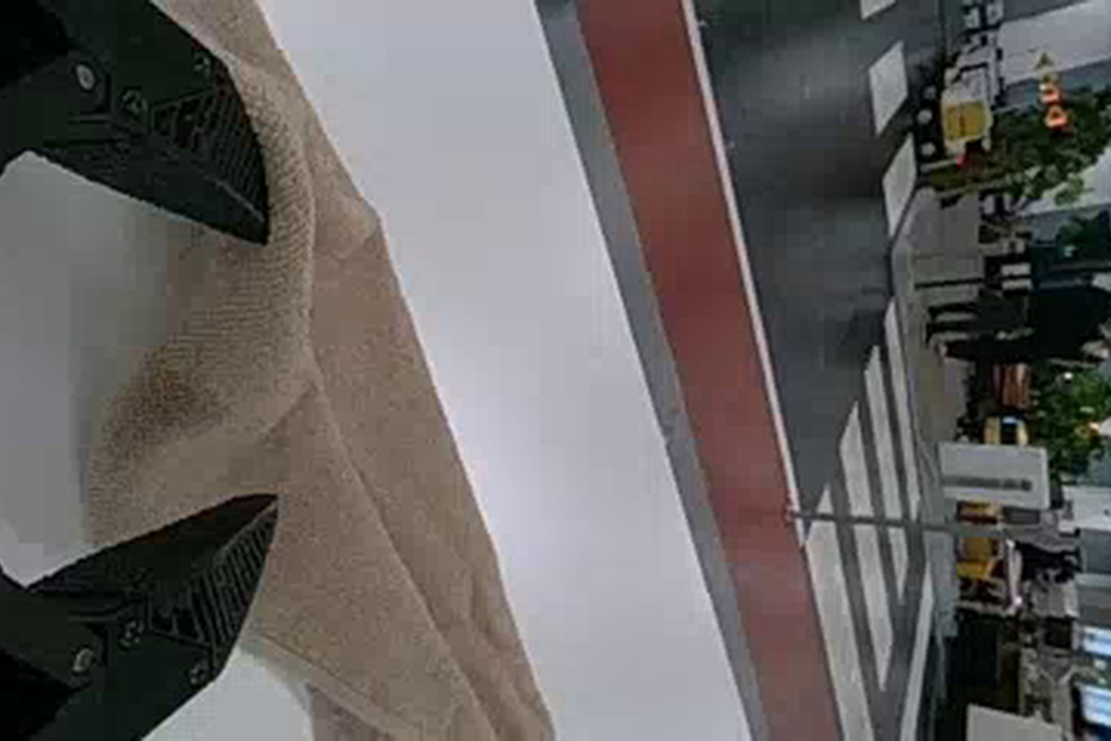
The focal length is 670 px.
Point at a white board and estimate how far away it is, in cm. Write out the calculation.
Position in the image: (976, 461)
Edge pixels: (993, 503), (996, 445)
Size in pixels = sqrt((996 - 993)^2 + (503 - 445)^2) = 58 px
Real size: about 57.2 cm
Distance from the camera = focal length * real size / size in pixels = 670 * 57.2 / 58 = 660.8 cm
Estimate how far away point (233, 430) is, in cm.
26.3
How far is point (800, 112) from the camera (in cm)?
389.4
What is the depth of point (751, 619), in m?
2.939
